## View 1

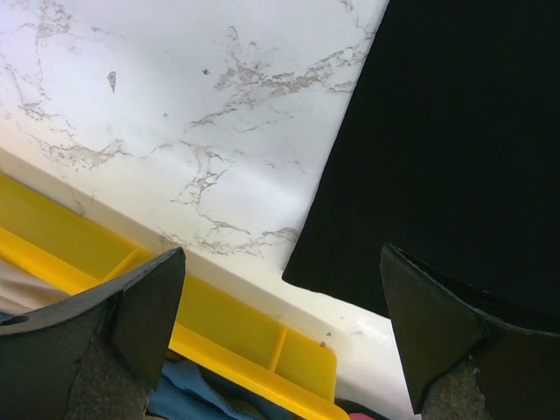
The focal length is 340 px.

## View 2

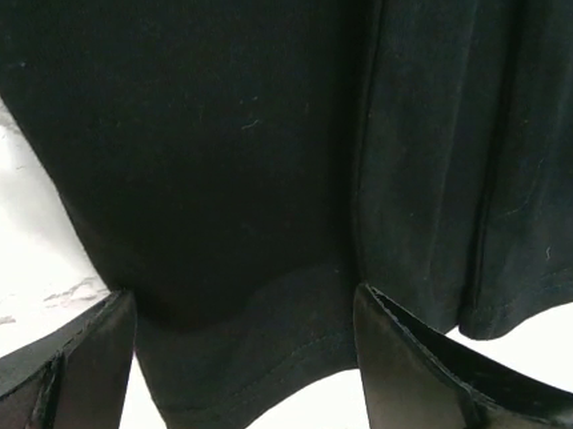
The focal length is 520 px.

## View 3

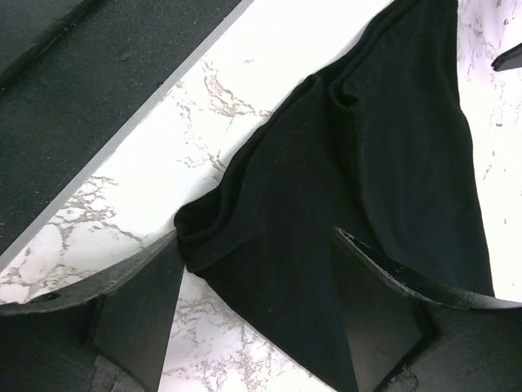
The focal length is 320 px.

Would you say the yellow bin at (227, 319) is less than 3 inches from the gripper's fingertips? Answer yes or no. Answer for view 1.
no

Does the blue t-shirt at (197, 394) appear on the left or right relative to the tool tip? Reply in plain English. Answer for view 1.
Left for the blue t-shirt at (197, 394).

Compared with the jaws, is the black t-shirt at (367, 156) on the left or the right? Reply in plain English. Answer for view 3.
Looks like right.

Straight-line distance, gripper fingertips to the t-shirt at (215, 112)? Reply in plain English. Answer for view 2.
The t-shirt at (215, 112) is 2.2 inches away.

